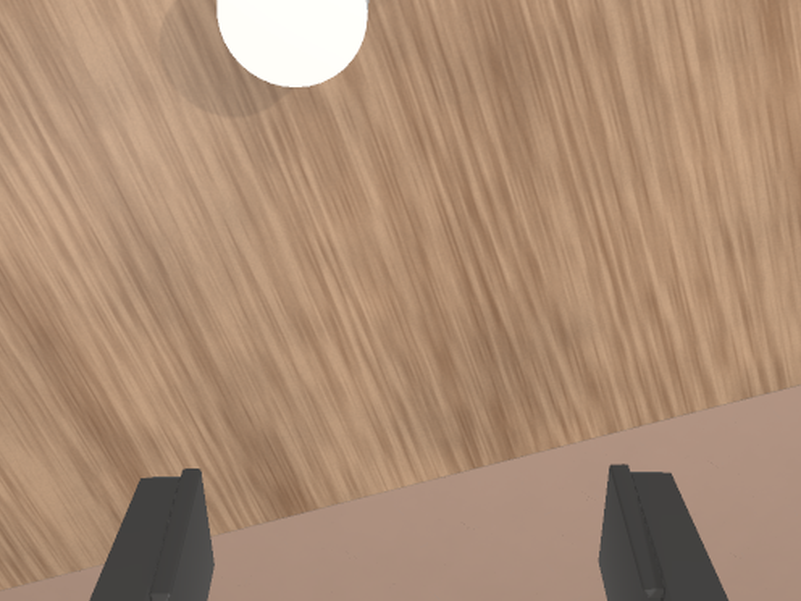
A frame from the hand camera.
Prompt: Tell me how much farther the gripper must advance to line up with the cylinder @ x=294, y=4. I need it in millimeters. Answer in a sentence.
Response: Counting only the direction the gripper points, the cylinder @ x=294, y=4 is ahead of the jaw tips by 193 mm.

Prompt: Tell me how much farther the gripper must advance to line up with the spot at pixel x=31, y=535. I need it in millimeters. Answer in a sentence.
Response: Counting only the direction the gripper points, the spot at pixel x=31, y=535 is ahead of the jaw tips by 213 mm.

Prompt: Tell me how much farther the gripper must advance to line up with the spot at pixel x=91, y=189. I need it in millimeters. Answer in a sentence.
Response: Counting only the direction the gripper points, the spot at pixel x=91, y=189 is ahead of the jaw tips by 214 mm.

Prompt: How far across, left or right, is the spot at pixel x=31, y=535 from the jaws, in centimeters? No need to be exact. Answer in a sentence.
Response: The arm's lateral step to align the jaws with the spot at pixel x=31, y=535 is 13 cm left.

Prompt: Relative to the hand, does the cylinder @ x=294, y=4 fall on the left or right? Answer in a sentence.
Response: Relative to the end effector, the cylinder @ x=294, y=4 falls on the left.

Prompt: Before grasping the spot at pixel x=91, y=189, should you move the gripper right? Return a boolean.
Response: false

